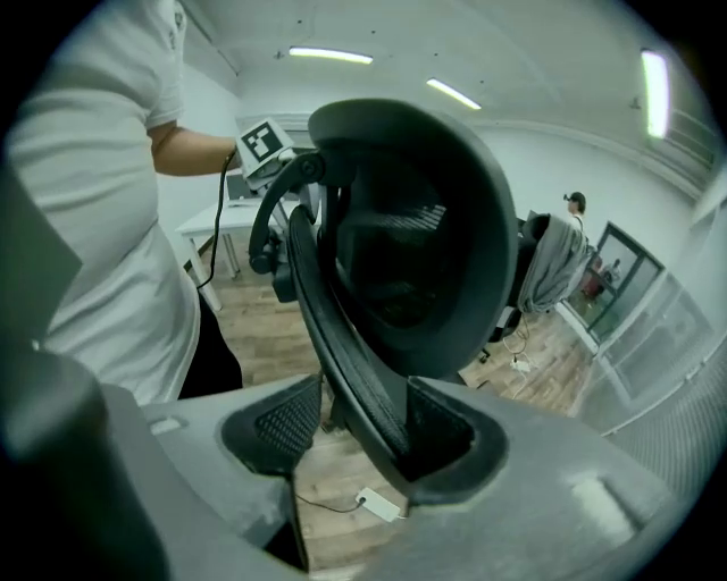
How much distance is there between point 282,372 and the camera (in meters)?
1.082

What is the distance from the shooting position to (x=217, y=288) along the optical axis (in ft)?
5.088

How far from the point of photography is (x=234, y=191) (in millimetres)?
1237

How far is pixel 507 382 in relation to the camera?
1.192m

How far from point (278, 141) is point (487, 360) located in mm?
1980

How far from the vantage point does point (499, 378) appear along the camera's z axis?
4.031 feet

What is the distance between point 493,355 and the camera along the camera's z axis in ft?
4.653

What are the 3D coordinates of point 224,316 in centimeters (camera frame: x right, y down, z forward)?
(-130.1, 22.9, 132.6)

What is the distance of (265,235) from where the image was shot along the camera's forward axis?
9.95 inches

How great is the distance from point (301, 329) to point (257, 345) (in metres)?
0.382

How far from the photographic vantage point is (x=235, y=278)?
5.630ft

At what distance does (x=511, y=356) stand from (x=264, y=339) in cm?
239.2

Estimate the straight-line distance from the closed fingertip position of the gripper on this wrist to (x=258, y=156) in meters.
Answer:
0.321

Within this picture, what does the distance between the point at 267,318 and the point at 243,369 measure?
501mm

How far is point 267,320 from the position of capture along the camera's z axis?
139.3cm

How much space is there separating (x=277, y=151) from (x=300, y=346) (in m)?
1.298

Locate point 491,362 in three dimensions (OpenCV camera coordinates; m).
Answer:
(1.218, 0.684, 1.354)

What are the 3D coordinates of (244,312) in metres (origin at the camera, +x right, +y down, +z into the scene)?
(-1.114, 0.198, 1.403)

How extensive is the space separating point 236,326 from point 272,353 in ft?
1.493
